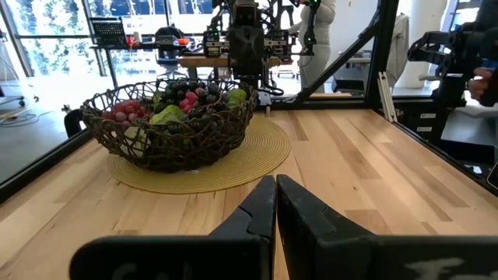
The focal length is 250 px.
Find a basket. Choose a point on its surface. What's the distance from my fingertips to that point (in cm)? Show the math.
Where the fingertips would meet: pixel (274, 186), depth ≈ 11.0 cm
Basket: pixel (173, 146), depth ≈ 37.6 cm
Forward = object depth - fingertip depth = 37.6 - 11.0 = 26.6 cm
Right of the fingertips ≈ -12.6 cm
Down from the fingertips ≈ -1.3 cm
Distance = √(forward² + right² + down²) = √(26.6² + (-12.6)² + (-1.3)²) = 29.5 cm
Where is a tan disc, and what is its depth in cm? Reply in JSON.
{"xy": [261, 152], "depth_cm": 49.6}
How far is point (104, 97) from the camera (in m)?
0.497
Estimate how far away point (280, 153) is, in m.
0.492
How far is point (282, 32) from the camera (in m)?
0.551
